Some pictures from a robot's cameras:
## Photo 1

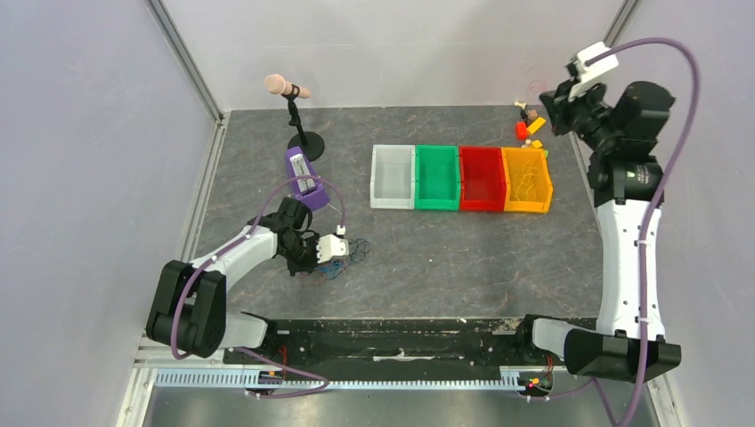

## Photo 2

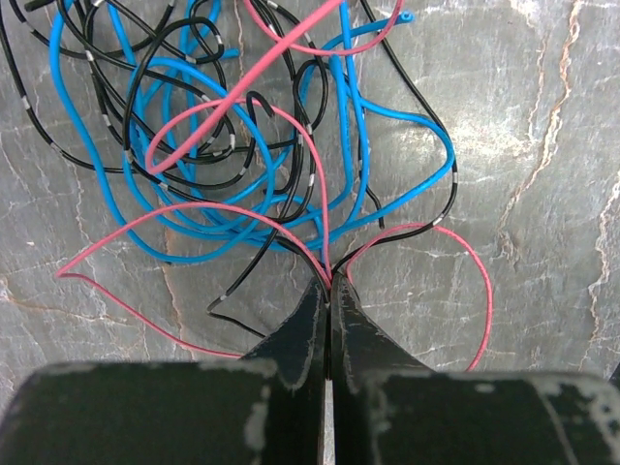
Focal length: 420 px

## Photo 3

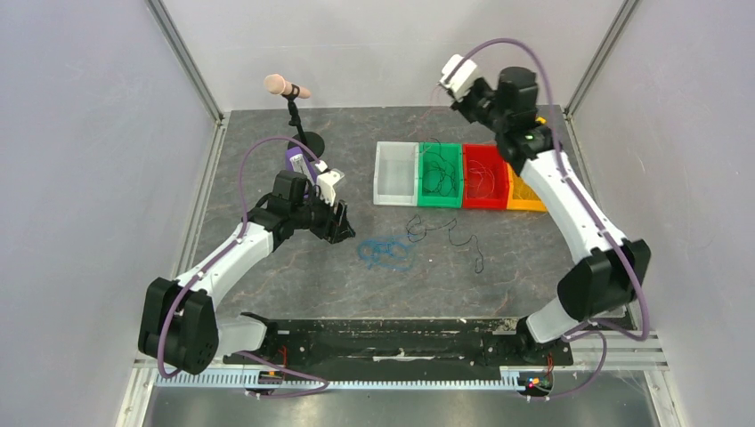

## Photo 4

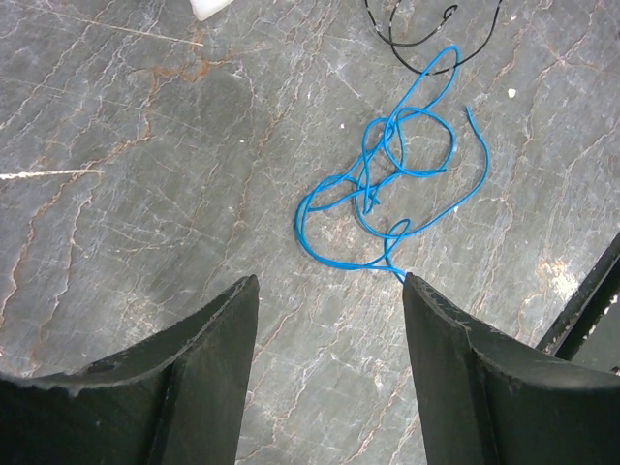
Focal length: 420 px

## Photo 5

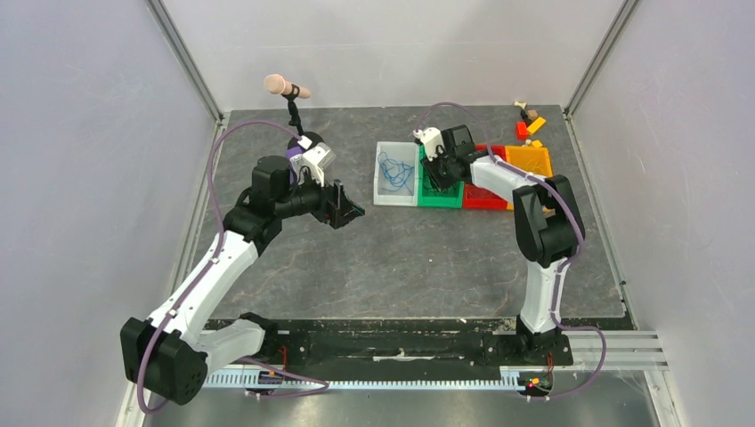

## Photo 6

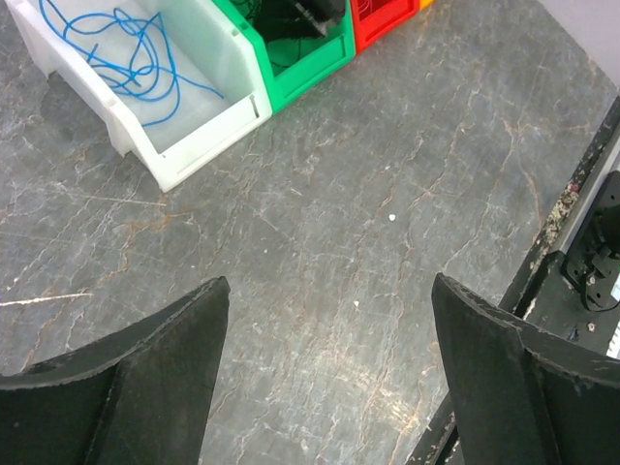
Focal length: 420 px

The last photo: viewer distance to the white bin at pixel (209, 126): 34.2 centimeters
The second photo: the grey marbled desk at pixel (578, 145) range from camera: 12.3 centimeters
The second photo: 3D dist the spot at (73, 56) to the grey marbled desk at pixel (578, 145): 15.1 centimeters
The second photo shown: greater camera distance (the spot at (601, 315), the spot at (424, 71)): the spot at (601, 315)
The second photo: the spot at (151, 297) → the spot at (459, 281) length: 11.3 centimeters
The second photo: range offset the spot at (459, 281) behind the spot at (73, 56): 2.9 centimeters
